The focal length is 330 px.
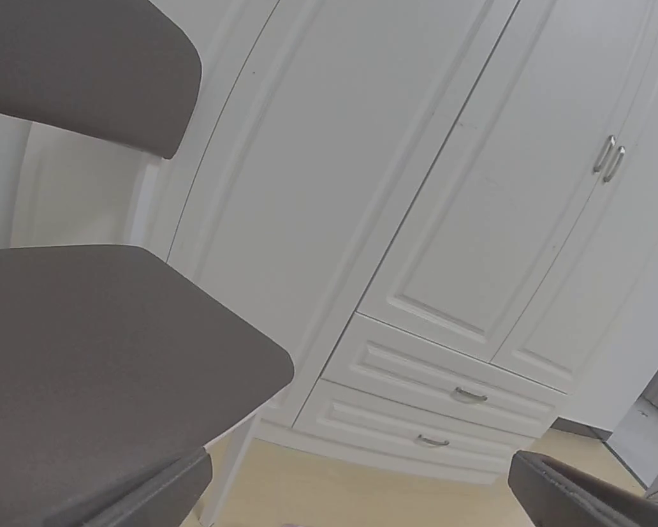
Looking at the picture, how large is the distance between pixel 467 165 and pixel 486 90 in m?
0.16

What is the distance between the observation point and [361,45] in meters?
0.55

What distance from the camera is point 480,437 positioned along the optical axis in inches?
33.55

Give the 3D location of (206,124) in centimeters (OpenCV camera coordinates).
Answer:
(-22.6, -25.7, 57.3)

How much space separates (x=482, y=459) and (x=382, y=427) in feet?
1.35

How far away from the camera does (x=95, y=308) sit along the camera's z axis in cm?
33.3

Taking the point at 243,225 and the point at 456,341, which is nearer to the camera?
the point at 243,225

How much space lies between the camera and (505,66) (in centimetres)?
56.8

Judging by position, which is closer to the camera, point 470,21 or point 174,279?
point 174,279

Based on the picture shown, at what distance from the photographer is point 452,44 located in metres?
0.56

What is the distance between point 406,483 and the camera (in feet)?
2.77

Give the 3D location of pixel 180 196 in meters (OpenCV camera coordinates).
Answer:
(-0.285, -0.132, 0.608)

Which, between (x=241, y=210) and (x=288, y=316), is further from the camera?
(x=288, y=316)

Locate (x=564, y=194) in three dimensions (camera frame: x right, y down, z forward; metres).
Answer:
(0.543, -0.172, 0.655)

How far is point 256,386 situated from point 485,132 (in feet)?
2.05

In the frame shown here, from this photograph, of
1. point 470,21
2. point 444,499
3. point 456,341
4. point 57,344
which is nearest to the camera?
point 57,344

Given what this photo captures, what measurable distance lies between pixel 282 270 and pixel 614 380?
2269 millimetres

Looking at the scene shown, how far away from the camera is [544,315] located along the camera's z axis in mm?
746

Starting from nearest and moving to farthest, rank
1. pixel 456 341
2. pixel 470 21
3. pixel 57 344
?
1. pixel 57 344
2. pixel 470 21
3. pixel 456 341

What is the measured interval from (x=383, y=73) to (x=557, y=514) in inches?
26.04

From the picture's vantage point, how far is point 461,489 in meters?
0.89

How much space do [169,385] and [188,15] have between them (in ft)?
2.04

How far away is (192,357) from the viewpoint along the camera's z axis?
34.0cm
